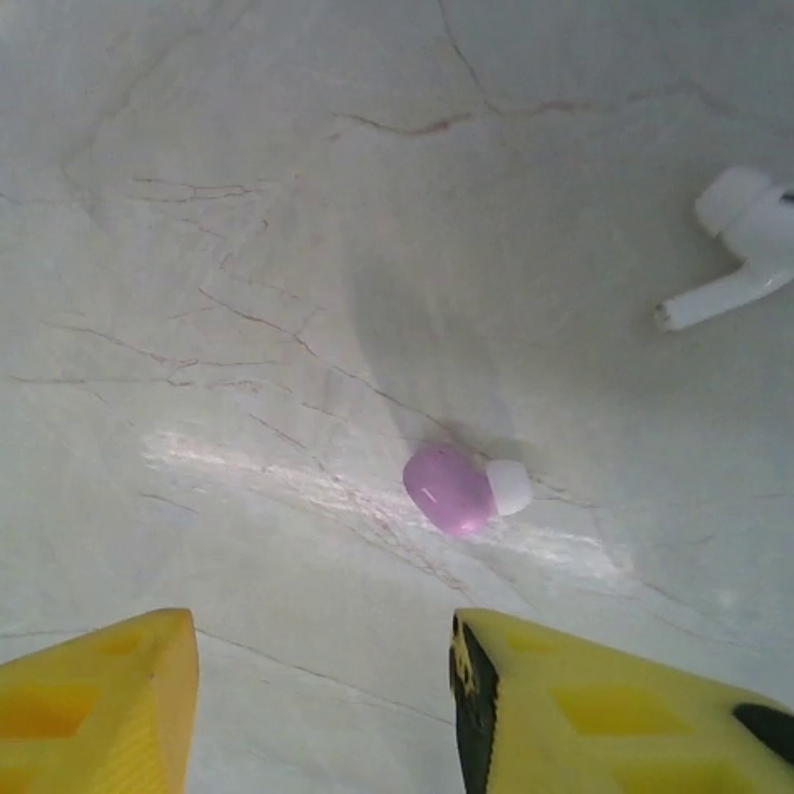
fingertips to the white stemmed earbud at <754, 243>: 10.1 cm
